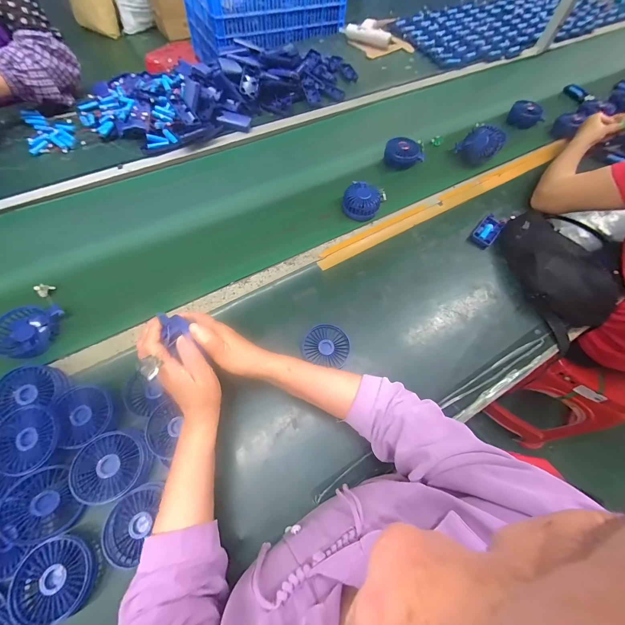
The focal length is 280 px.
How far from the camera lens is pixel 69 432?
406mm

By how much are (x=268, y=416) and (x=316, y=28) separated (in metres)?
1.501

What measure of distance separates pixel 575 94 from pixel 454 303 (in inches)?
29.89

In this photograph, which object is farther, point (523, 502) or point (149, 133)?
point (149, 133)

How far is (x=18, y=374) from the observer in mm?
427

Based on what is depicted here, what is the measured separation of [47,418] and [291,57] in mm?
994

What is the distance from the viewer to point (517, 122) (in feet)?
2.485

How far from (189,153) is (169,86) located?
0.195 meters

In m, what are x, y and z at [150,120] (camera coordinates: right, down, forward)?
(-0.391, -0.463, 0.678)

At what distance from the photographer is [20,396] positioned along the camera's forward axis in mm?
414

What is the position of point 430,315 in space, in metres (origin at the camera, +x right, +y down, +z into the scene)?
(0.234, 0.006, 0.559)

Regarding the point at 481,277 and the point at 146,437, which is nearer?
the point at 146,437

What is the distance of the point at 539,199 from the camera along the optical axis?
740 mm

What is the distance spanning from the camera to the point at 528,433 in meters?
1.031

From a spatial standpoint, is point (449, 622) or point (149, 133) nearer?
point (449, 622)

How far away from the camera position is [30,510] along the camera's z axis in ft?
1.202

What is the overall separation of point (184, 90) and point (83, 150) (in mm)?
284

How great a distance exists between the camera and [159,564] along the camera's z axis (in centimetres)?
29.5

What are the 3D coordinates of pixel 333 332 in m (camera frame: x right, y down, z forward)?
(0.040, 0.038, 0.527)

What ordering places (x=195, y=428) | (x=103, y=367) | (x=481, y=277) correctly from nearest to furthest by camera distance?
(x=195, y=428) < (x=103, y=367) < (x=481, y=277)

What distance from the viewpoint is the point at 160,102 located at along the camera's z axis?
0.704m

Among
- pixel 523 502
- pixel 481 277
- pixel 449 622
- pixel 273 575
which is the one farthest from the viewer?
pixel 481 277

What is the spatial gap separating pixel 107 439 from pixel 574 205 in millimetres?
1030
